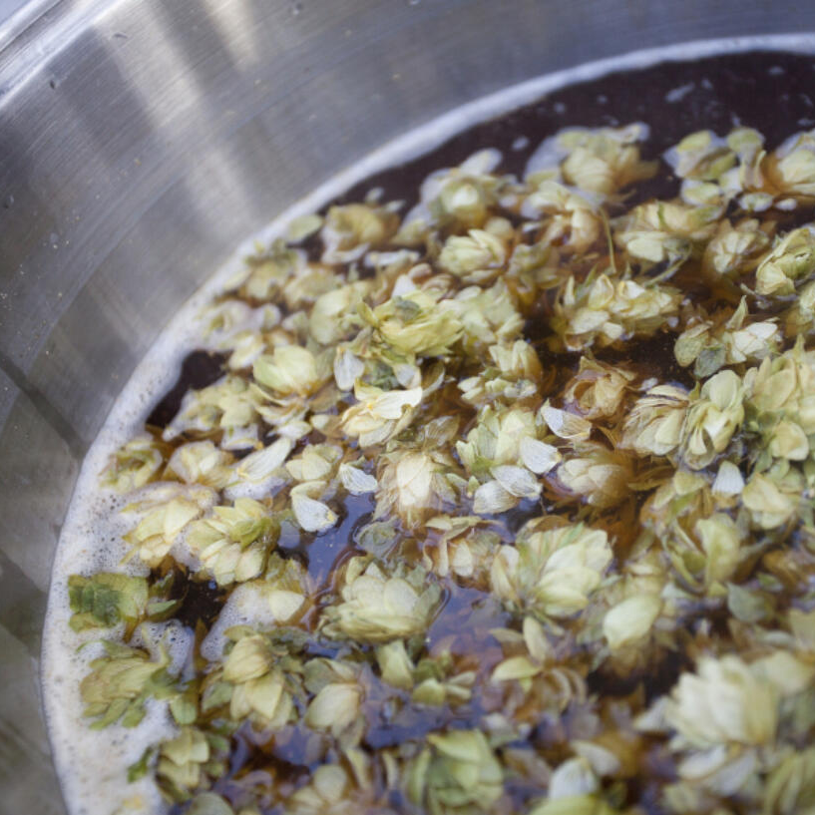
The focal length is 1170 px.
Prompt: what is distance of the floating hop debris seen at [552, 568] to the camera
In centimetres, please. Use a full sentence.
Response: From the viewpoint of this photo, the floating hop debris seen at [552, 568] is 30.2 centimetres away.

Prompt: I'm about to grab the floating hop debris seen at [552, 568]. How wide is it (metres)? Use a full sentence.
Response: The physical width of the floating hop debris seen at [552, 568] comes out to 0.026 metres.

